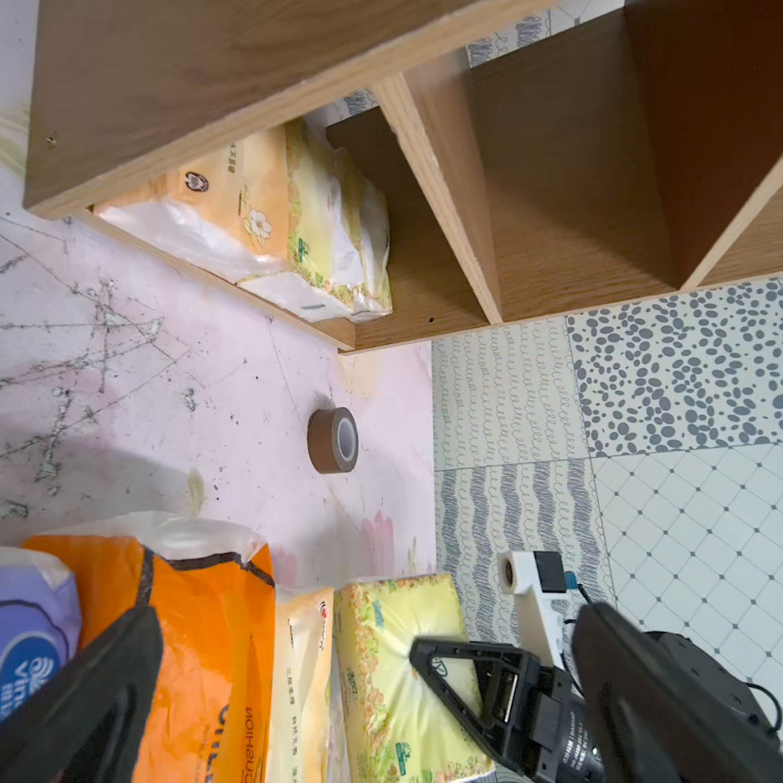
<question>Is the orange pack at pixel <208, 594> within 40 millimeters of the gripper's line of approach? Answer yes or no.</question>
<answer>No</answer>
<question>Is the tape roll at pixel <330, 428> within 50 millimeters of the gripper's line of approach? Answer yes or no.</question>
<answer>No</answer>
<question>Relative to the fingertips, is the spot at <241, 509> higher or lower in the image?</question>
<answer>Higher</answer>
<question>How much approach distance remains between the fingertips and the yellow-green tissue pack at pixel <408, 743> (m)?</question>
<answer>0.095 meters</answer>
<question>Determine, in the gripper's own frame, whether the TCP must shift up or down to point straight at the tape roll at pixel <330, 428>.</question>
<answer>Down</answer>
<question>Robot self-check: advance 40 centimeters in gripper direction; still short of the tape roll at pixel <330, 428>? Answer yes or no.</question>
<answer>No</answer>
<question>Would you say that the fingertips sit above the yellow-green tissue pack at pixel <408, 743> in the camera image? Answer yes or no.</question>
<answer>Yes</answer>
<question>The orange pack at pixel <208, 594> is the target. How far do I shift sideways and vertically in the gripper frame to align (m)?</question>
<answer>Left 0.062 meters / down 0.058 meters</answer>
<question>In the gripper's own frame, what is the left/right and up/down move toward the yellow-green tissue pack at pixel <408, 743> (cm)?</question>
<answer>Right 2.7 centimeters / down 24.3 centimeters</answer>
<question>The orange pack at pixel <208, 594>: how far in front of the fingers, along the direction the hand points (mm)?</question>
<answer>55 millimeters</answer>
